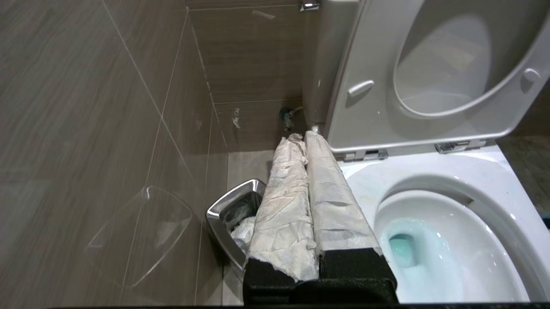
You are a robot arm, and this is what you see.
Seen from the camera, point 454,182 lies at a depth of 23.0 inches.
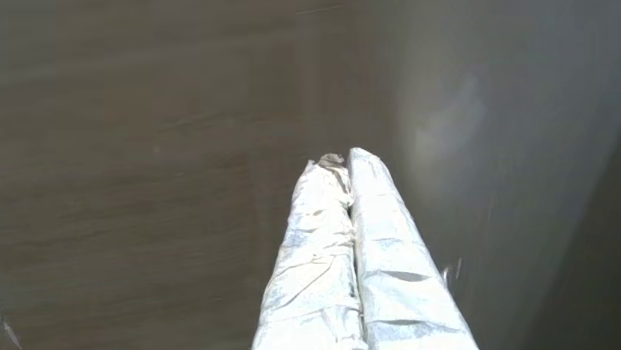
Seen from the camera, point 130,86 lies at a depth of 13.4 inches.
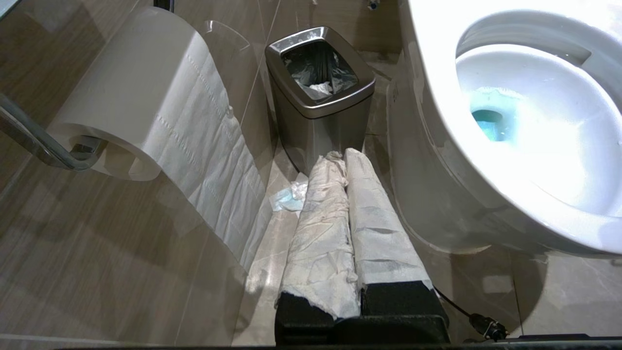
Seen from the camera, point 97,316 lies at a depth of 11.4 inches.
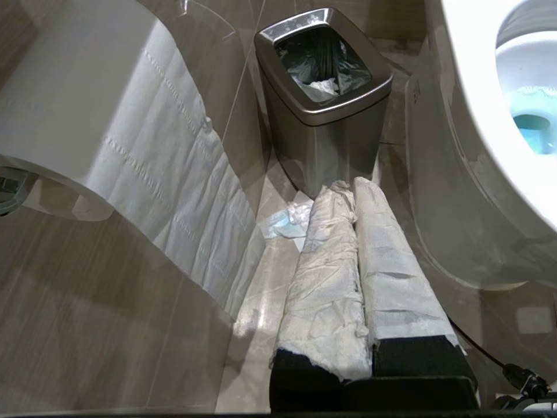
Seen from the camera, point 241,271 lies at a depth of 16.0 inches.
